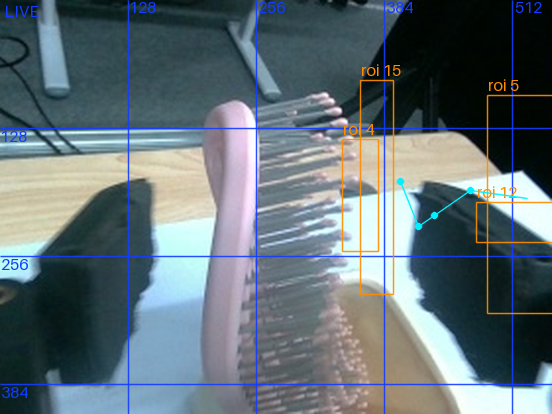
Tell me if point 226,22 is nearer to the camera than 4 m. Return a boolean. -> true
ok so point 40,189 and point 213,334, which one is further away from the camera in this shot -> Point 40,189, it's more distant.
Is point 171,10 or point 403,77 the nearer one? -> It's point 403,77.
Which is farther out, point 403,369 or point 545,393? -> Point 545,393 is further.
